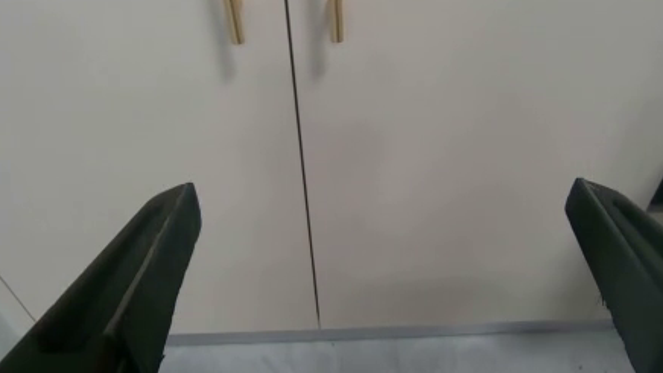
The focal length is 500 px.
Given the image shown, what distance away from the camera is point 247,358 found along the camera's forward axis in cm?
74.8

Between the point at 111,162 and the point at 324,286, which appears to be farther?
the point at 324,286

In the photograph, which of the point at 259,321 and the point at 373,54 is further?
the point at 259,321

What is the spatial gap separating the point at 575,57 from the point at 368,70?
0.576 feet

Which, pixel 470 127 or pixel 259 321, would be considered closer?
pixel 470 127

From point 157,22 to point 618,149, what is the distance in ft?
1.434

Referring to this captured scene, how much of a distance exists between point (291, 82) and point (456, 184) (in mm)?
199

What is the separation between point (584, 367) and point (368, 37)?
24.65 inches

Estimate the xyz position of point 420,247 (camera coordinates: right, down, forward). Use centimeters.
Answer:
(10.3, 7.1, 56.8)

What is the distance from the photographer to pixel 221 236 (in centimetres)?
55.6

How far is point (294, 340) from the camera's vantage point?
2.500 ft

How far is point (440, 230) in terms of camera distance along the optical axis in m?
0.550

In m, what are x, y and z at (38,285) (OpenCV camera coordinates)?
(-0.359, 0.122, 0.613)

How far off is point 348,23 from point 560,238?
0.353m

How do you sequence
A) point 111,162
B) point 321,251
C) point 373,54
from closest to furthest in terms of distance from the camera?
point 373,54
point 111,162
point 321,251

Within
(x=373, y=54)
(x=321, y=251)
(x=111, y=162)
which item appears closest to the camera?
(x=373, y=54)

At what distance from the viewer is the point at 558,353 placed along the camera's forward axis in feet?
2.447

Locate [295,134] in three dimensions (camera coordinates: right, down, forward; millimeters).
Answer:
(-33, -48, 469)

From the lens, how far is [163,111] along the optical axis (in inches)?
17.95

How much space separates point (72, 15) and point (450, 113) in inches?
12.67

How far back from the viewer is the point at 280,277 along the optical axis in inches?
23.62

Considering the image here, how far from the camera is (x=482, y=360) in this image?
2.422ft

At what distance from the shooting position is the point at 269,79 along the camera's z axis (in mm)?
434
